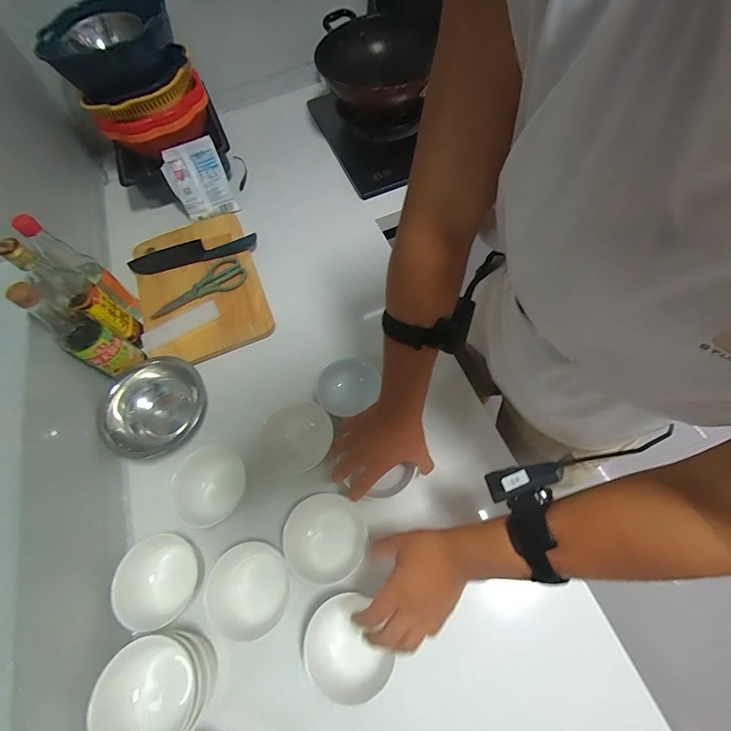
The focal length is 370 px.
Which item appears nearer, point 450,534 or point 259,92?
point 450,534

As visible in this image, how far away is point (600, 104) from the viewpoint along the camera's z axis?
0.19 m

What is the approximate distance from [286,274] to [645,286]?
0.67 m

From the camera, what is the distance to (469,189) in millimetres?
308

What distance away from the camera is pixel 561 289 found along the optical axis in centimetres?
27.9

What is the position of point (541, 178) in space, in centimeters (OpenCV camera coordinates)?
(11.1, -11.8, 23.2)

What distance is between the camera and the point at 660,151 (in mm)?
183

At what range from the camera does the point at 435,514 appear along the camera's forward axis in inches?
21.69

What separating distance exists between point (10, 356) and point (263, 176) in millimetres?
660

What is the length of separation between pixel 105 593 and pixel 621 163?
73.4 centimetres

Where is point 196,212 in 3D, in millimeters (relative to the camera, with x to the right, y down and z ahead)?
(-392, -357, 851)

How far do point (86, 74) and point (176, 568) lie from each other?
3.254 ft

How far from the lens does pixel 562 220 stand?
9.40 inches

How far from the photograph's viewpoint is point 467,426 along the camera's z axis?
59.8cm

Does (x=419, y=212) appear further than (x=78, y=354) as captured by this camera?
No

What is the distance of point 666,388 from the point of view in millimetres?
255

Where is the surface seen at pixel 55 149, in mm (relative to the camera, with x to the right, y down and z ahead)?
(-713, -497, 841)

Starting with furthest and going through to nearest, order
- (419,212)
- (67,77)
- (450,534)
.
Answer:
(67,77) > (450,534) > (419,212)

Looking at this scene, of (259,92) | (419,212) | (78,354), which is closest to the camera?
(419,212)

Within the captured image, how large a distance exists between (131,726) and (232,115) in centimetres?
131.5

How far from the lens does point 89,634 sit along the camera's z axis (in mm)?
485

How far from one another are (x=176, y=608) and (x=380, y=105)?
100.1 cm

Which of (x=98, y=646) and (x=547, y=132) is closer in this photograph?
(x=547, y=132)
